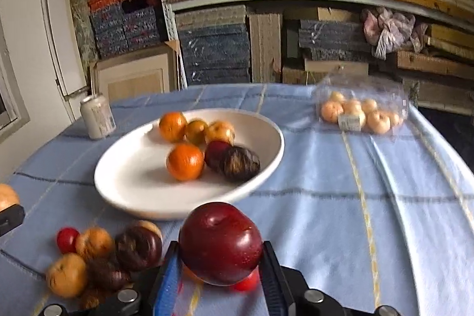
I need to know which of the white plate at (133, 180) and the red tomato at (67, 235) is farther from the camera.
The white plate.
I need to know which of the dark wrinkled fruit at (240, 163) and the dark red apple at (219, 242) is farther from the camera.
The dark wrinkled fruit.
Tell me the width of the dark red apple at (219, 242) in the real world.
3.8 centimetres.
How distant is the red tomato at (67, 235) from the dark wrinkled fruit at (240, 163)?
21.3 centimetres.
